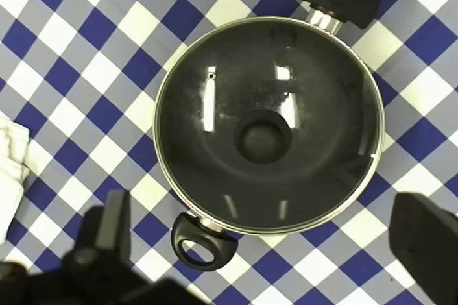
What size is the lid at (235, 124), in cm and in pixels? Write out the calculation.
Real span ≈ 24.9 cm
Edges: (154, 124), (383, 124)
Span in pixels = 383 - 154 = 229 px
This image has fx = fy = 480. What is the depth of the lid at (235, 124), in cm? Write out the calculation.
Depth = focal length × real span / span in pixels = 480 × 24.9 / 229 = 52.2 cm
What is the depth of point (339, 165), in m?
0.565
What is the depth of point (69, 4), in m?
0.653
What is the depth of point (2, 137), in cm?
72.1
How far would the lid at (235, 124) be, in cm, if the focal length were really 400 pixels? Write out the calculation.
Depth = focal length × real span / span in pixels = 400 × 24.9 / 229 = 43.5 cm
